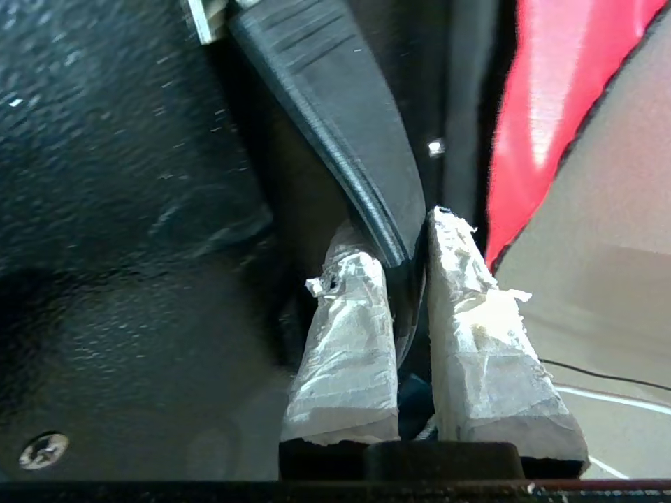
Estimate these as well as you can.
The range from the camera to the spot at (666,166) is 0.316 m.
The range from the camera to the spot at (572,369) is 0.512 m.
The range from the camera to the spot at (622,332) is 0.433 m.
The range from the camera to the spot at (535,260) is 0.456 m.
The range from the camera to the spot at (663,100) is 0.293 m.
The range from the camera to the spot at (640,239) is 0.362 m.
